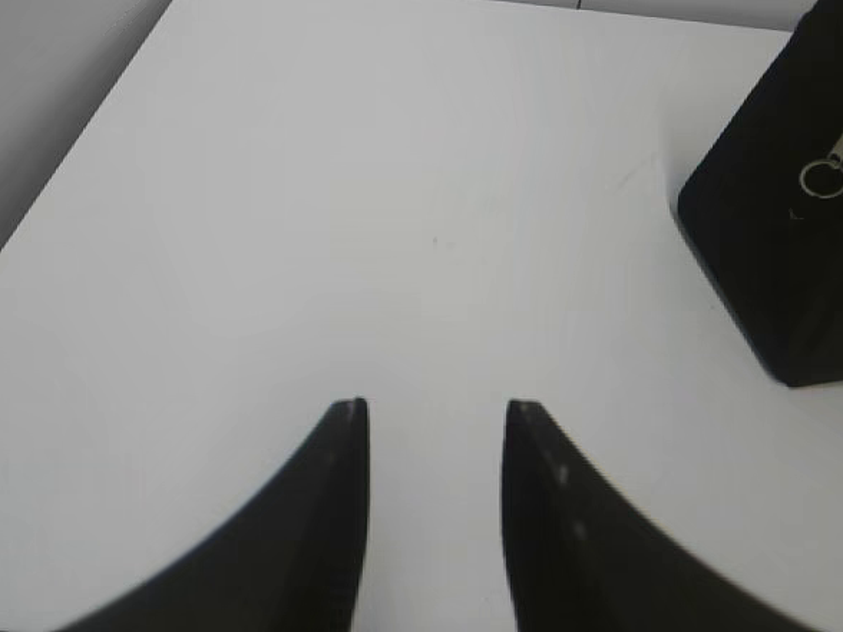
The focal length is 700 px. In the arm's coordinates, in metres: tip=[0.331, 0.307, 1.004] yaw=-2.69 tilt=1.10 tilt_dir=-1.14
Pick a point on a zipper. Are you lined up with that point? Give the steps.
Zipper: pixel (832, 161)
Spot straight below the gripper: below the image
Error right in the image ≈ 0.223 m
Error up in the image ≈ 0.245 m
Image right, in the arm's axes = (cos(yaw), sin(yaw)) = (cos(-2.69), sin(-2.69)) = (-0.900, -0.436)
Image up, in the arm's axes = (-sin(yaw), cos(yaw)) = (0.436, -0.900)
Move = error right × image right + error up × image up = 0.223 × (-0.900, -0.436) + 0.245 × (0.436, -0.900) = (-0.094, -0.318) m
Goal = tip + move = (0.331, 0.307) + (-0.094, -0.318) = (0.237, -0.011) m
Distance to move = √((-0.094)² + (-0.318)²) = 0.332 m
Lined up (within 0.02 m)? 0.332 ≥ 0.02, so no
